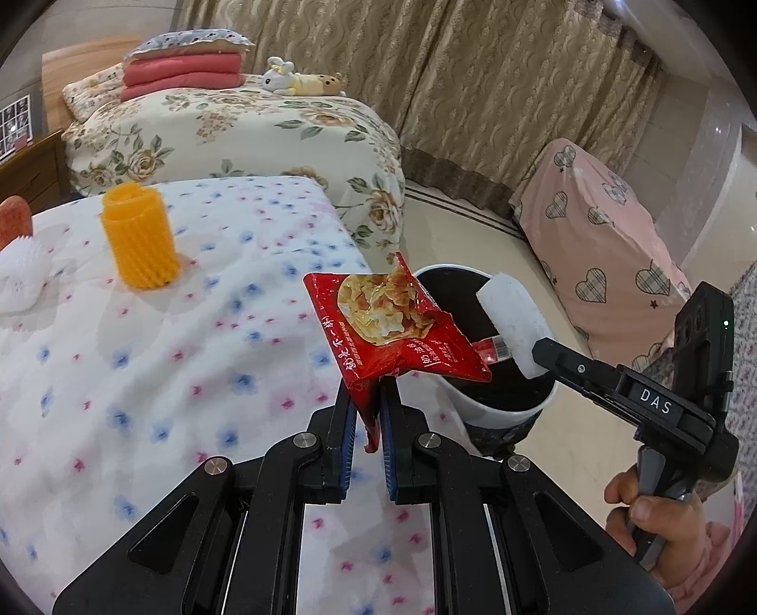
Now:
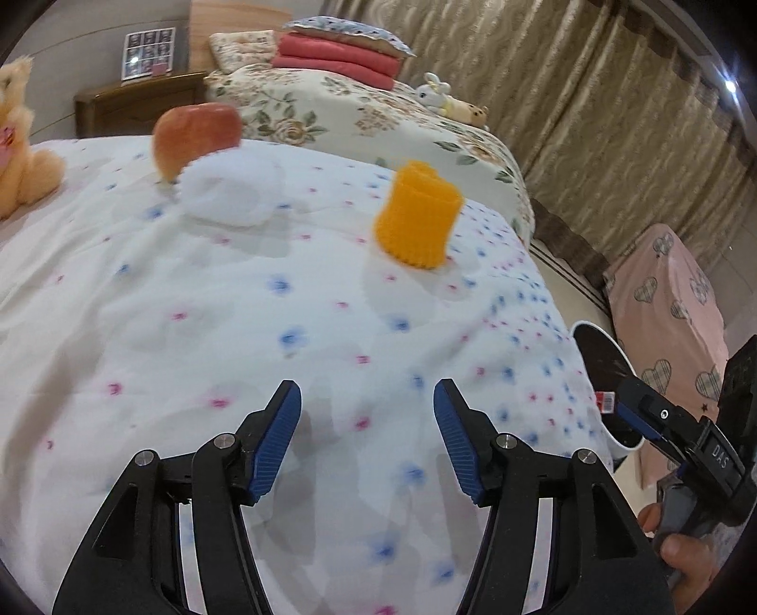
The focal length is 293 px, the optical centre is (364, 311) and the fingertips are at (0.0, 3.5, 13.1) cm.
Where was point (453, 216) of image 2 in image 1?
[162, 224]
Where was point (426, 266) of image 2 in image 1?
[159, 284]
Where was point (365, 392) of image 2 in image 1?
[83, 436]
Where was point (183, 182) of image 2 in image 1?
out of view
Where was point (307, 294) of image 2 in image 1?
[58, 354]
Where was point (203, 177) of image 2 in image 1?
out of view
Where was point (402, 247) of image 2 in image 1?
[132, 275]
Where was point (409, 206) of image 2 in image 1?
[116, 237]
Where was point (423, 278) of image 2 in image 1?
[158, 298]
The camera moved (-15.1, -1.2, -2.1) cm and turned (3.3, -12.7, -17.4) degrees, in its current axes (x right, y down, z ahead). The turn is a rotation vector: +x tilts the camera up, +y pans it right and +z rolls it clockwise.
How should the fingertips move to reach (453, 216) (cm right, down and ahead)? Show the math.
Match in image 1: (162, 224)
Lens distortion: too large to triangulate
Depth ≈ 20.3 cm
Right of the camera ≈ 6.6 cm
Down from the camera ≈ -7.0 cm
Offset = (right, down, depth) − fingertips = (6.6, -7.0, 20.3) − (0.0, 3.5, 13.1) = (6.6, -10.5, 7.2) cm
Would the fingertips close on that exact spot? no
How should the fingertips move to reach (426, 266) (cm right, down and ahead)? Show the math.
Match in image 1: (159, 284)
Lens distortion: too large to triangulate
Depth ≈ 23.4 cm
Right of the camera = (x − centre x) × depth ÷ focal length = (426 − 364) × 23.4 ÷ 293 = 5.0 cm
Down from the camera = (y − centre y) × depth ÷ focal length = (266 − 311) × 23.4 ÷ 293 = -3.6 cm
Offset = (right, down, depth) − fingertips = (5.0, -3.6, 23.4) − (0.0, 3.5, 13.1) = (5.0, -7.1, 10.3) cm
Would the fingertips close on that exact spot? no
